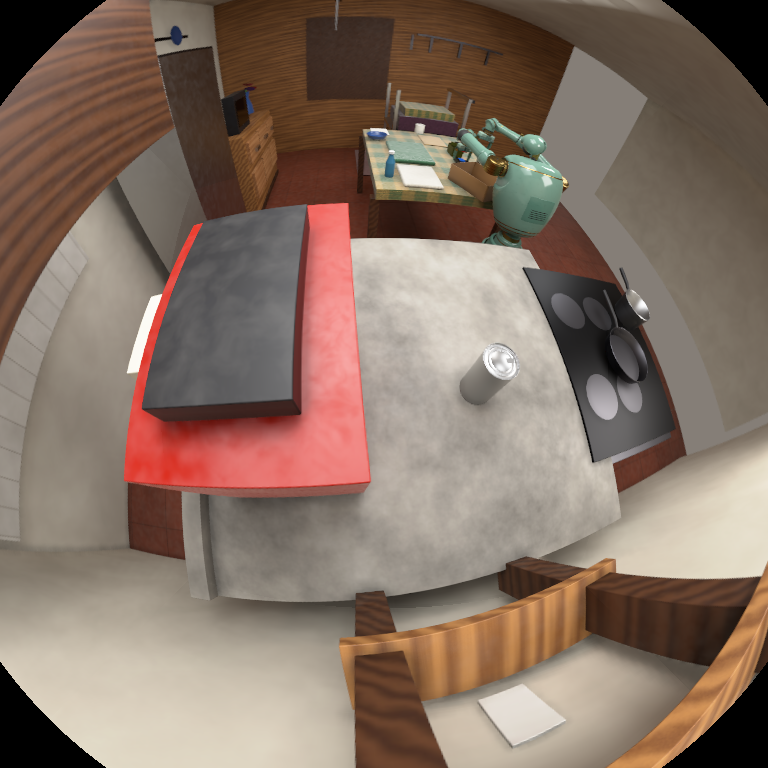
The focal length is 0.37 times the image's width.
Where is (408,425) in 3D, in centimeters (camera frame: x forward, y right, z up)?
(75.1, 6.5, -11.0)

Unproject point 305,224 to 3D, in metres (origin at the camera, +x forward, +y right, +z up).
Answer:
(0.380, -0.120, 0.245)

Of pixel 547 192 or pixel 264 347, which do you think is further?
pixel 547 192

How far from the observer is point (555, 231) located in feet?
9.292

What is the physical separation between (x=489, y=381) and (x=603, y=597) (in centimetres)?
53.3

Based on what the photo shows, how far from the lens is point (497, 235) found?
1.562m

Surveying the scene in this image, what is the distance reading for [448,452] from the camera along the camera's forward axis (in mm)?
730

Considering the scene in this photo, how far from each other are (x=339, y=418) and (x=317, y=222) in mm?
360

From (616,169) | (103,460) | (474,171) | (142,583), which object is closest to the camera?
(142,583)

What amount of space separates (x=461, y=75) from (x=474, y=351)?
14.540 ft

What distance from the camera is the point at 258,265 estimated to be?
12.98 inches

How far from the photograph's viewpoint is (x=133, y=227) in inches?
52.59

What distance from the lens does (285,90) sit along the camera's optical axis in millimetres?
2206

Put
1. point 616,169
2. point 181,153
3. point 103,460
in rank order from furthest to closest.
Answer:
point 616,169 → point 103,460 → point 181,153

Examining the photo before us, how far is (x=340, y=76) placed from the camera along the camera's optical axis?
7.026ft

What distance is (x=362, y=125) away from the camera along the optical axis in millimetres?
2948

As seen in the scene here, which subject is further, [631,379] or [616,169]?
[616,169]

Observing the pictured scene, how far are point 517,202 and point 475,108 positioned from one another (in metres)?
3.498

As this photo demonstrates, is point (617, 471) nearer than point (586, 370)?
No

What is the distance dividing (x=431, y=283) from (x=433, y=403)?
44.9 centimetres

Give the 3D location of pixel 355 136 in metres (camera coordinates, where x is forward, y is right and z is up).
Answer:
(3.113, -0.424, 3.682)

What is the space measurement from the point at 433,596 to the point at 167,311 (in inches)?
41.31

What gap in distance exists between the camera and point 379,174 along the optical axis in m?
1.520
